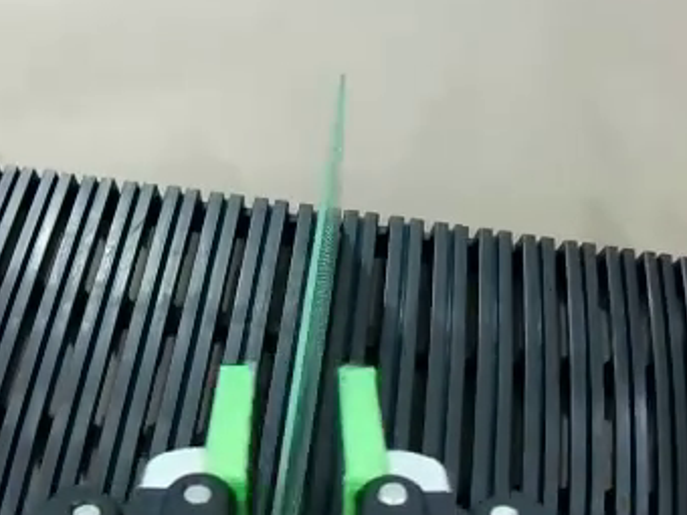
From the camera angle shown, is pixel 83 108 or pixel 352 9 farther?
pixel 352 9

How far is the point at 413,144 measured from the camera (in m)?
0.298

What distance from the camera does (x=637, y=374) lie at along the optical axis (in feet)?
0.771

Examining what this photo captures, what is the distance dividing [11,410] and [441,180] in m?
0.184

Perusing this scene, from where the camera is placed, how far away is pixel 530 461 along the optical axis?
218mm

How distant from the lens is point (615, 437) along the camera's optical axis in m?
0.226

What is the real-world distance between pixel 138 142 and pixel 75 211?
0.054m

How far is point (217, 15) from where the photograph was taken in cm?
32.5

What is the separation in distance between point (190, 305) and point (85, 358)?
3.9 centimetres

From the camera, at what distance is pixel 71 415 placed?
215 millimetres

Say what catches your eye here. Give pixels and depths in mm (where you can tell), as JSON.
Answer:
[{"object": "green PCB", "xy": [318, 314]}, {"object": "black rack", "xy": [43, 376], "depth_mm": 217}]

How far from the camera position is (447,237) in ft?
0.836

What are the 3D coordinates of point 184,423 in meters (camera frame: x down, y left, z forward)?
(0.052, 0.048, 0.216)

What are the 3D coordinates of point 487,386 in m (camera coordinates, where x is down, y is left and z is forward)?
(0.042, -0.048, 0.232)

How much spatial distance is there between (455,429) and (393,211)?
94 millimetres

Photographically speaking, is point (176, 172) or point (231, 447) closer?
point (231, 447)

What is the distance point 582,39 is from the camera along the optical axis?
0.338 m

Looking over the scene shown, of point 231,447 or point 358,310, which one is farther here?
point 358,310
